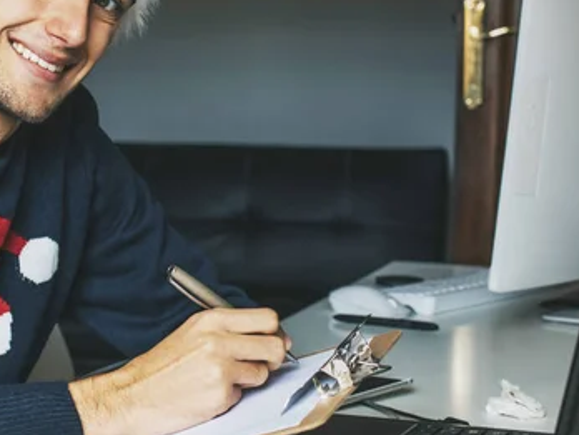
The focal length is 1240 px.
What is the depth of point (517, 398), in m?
1.325
